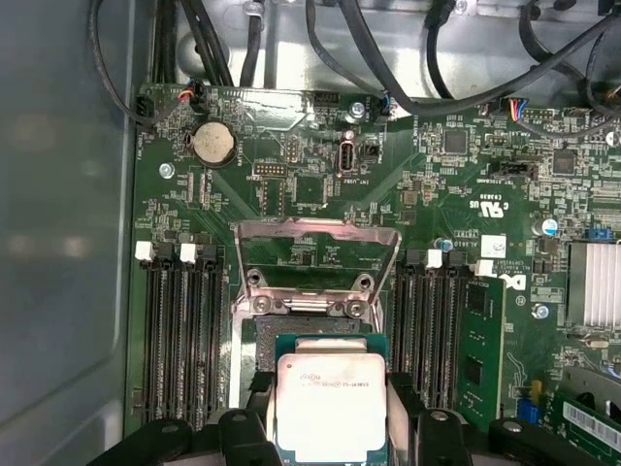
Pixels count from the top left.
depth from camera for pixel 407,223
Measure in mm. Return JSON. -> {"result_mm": 196}
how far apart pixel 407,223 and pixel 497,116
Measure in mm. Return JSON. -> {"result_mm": 74}
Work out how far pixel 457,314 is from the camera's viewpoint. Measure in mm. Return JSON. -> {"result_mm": 192}
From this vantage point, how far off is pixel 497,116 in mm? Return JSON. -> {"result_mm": 198}
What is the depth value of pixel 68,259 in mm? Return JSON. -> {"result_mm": 145}
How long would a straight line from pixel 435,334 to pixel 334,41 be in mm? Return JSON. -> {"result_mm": 164}
